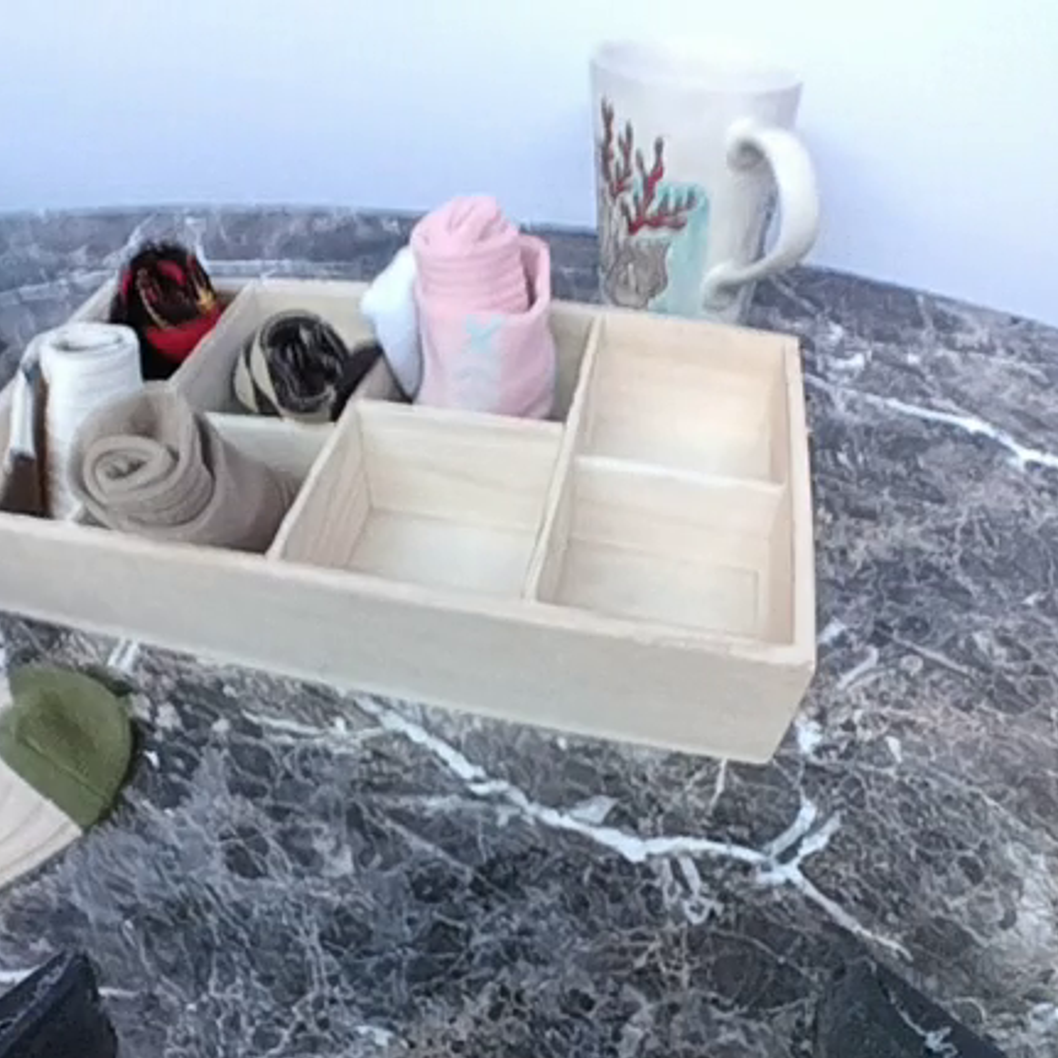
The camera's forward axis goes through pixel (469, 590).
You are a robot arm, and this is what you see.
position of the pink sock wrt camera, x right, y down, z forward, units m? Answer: 0.005, -0.096, 0.250
